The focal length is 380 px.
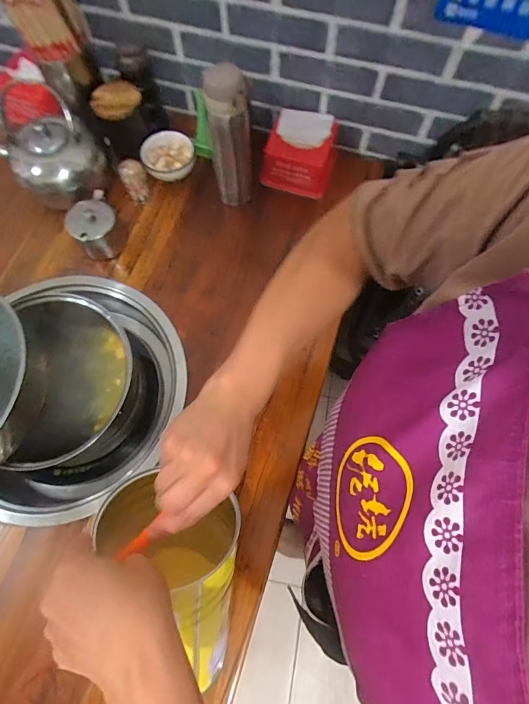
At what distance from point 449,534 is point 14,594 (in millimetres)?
592

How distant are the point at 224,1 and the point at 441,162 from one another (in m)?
0.49

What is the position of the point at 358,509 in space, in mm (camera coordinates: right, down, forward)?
(62, 104, 254)

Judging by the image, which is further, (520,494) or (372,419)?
(372,419)

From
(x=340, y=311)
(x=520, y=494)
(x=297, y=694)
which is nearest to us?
(x=520, y=494)

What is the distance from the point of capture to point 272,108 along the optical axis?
2.365 ft

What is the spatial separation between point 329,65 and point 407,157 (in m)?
0.21

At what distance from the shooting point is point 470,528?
0.18 metres

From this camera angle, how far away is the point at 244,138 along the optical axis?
2.026 feet

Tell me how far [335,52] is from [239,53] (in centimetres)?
16.5

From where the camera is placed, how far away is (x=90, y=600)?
24.5 cm

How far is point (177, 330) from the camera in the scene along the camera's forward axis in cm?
63.8

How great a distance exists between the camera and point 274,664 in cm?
112.4

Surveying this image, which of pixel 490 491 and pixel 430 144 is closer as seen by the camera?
pixel 490 491

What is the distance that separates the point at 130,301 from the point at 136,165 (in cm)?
23.4

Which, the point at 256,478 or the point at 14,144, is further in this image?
the point at 14,144

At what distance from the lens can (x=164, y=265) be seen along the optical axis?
690 millimetres

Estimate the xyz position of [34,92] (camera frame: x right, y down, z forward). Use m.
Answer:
(-0.410, -0.462, 0.685)

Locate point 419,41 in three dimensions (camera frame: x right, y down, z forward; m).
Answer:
(0.227, -0.455, 0.564)

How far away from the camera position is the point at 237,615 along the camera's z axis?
0.51m

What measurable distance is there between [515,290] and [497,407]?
2.42 inches

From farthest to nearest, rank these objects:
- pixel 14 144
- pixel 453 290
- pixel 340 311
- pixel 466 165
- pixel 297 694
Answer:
pixel 297 694
pixel 14 144
pixel 340 311
pixel 466 165
pixel 453 290

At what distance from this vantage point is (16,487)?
61.2 centimetres
